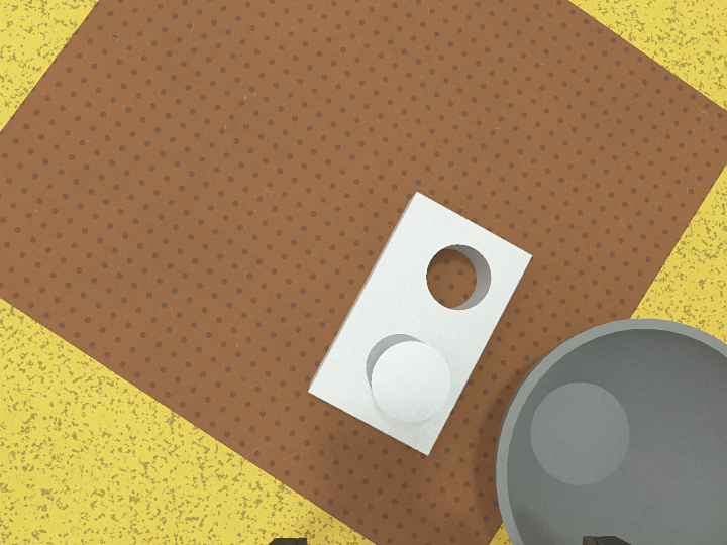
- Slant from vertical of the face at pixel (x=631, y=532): 35 degrees
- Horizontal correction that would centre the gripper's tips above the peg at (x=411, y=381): 2.8 cm
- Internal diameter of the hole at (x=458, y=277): 3.0 cm
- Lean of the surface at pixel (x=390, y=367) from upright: 90 degrees
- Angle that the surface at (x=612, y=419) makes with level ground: 0 degrees
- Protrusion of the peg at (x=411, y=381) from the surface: 3.3 cm
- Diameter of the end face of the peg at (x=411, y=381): 3.0 cm
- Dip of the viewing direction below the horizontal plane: 86 degrees
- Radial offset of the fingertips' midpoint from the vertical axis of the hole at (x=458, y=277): 7.4 cm
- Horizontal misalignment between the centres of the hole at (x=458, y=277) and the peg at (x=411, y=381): 4.8 cm
